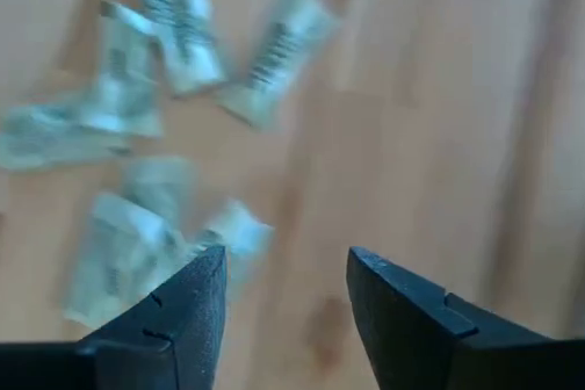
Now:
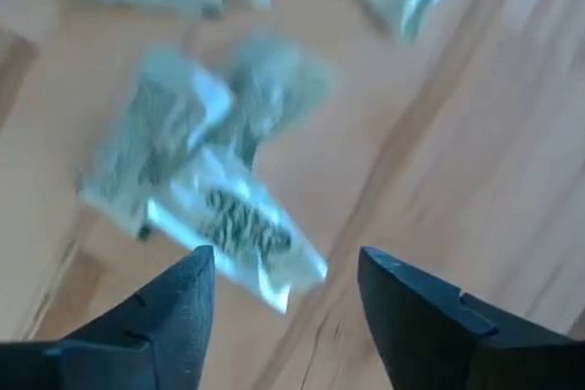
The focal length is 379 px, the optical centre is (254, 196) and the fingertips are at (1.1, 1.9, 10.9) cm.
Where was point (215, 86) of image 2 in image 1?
[146, 213]
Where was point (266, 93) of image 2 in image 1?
[179, 204]
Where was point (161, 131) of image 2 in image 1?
[111, 255]
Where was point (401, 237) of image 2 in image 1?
[309, 268]
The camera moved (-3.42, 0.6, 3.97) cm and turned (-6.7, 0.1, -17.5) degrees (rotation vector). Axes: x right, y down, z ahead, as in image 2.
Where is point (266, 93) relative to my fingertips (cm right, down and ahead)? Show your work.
Same point in image 1: (179, 204)
Lens distortion: small
Without the rotation = (179, 204) rotated by (6.7, -0.1, 17.5) degrees = (186, 137)
Shift in x = 186 - 266 = -80 px
Pixels from centre = 186 - 254 = -68 px
Depth = (focal length · move right - pixels from centre · move ahead) / shift = (379 · (-3.42) - (-68) · 3.97) / (-80) = (-1296.18 - (-269.96)) / (-80) = -1026.22 / (-80) = 12.8 cm
Right of the camera = (x - centre x) · depth / focal length = (266 - 254) · 12.8 / 379 = 0.4 cm
Down from the camera = (y - centre y) · depth / focal length = (93 - 196) · 12.8 / 379 = -3.5 cm
Offset = (right, down, depth) - fingertips = (0.4, -3.5, 12.8) - (1.1, 1.9, 10.9) = (-0.7, -5.4, 1.9) cm
Between the fingers? no
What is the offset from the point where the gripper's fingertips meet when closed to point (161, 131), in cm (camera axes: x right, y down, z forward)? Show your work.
Same point in image 1: (111, 255)
Lens distortion: small
Without the rotation = (111, 255) rotated by (6.7, -0.1, 17.5) degrees = (107, 165)
Shift in x = 107 - 161 = -54 px
Pixels from centre = 107 - 254 = -147 px
Depth = (focal length · move right - pixels from centre · move ahead) / shift = (379 · (-3.42) - (-147) · 3.97) / (-54) = (-1296.18 - (-583.59)) / (-54) = -712.59 / (-54) = 13.2 cm
Right of the camera = (x - centre x) · depth / focal length = (161 - 254) · 13.2 / 379 = -3.2 cm
Down from the camera = (y - centre y) · depth / focal length = (131 - 196) · 13.2 / 379 = -2.3 cm
Offset = (right, down, depth) - fingertips = (-3.2, -2.3, 13.2) - (1.1, 1.9, 10.9) = (-4.3, -4.2, 2.3) cm
Between the fingers? no
